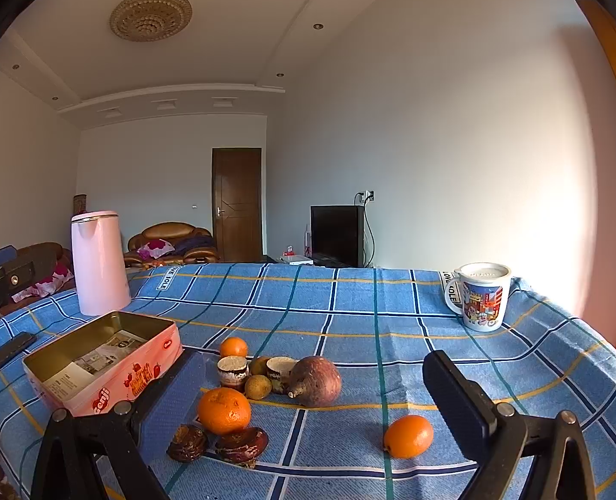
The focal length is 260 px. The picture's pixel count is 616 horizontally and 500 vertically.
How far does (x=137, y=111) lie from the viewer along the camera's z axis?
3.234 meters

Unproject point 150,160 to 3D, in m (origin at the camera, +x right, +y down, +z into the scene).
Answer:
(-2.645, -1.579, 3.698)

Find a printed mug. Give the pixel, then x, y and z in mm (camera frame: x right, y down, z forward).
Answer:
(481,297), at (268, 67, 338)

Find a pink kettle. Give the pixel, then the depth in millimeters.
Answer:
[98,263], 418 millimeters

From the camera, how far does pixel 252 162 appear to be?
4.507m

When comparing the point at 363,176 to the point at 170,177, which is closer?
the point at 363,176

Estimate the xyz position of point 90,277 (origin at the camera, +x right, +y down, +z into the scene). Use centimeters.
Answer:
(-45.6, 4.3, 40.8)

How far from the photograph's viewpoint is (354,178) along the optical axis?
2.030 meters

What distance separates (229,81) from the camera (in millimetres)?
3131

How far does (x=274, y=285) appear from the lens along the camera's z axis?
514 millimetres

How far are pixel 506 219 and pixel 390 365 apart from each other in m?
1.041

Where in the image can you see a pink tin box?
(109, 366)

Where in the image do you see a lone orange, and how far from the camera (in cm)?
(408, 436), 14.7 cm

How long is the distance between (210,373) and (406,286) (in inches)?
14.73

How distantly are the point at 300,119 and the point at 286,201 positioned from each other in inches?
45.03

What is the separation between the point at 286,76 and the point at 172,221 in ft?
9.411

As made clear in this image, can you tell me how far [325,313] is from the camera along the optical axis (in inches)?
17.61

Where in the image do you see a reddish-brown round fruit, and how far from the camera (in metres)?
(316, 381), 0.209 metres

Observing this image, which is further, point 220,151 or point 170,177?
point 220,151

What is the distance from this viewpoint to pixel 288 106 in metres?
3.325

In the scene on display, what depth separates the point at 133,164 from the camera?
11.728 feet
